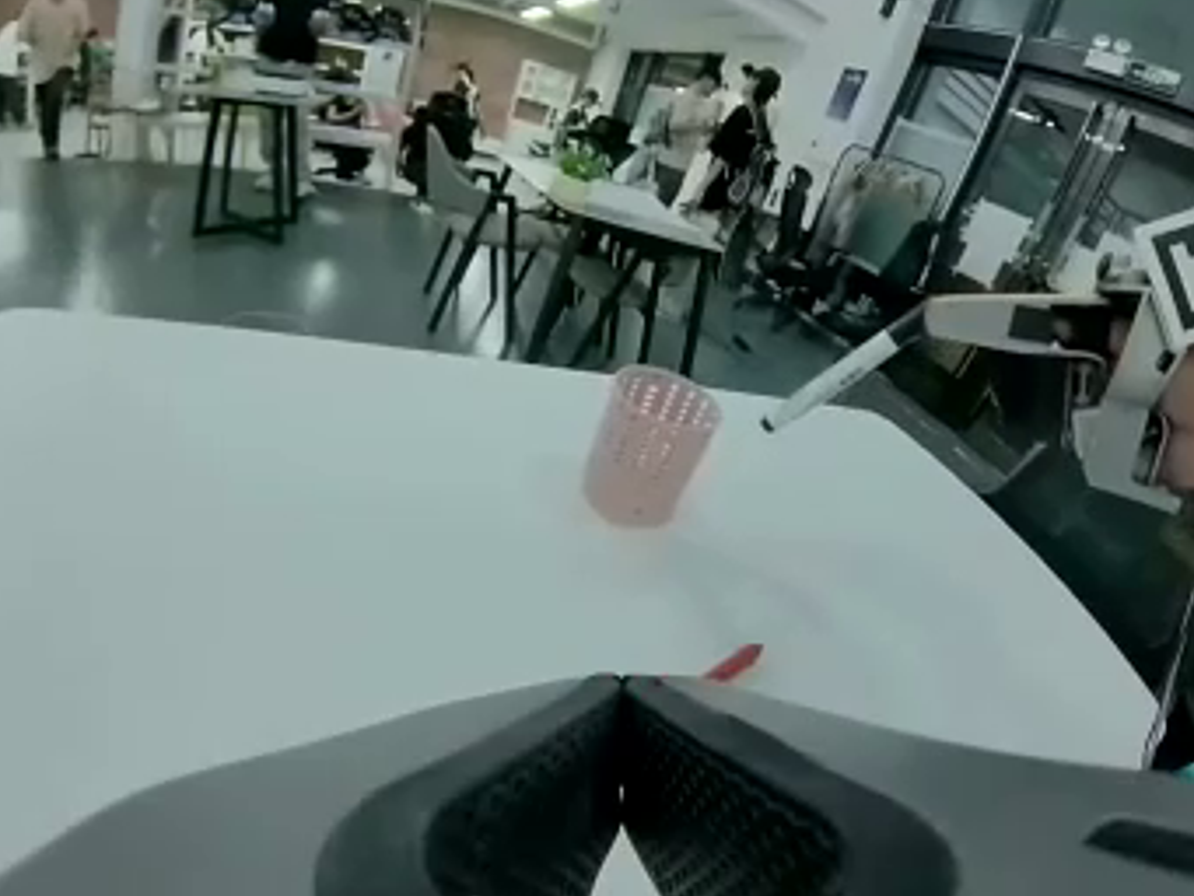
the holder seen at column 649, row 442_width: 8.3 cm
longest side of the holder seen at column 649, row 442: 13.0 cm
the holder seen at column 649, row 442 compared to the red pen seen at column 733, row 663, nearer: the red pen
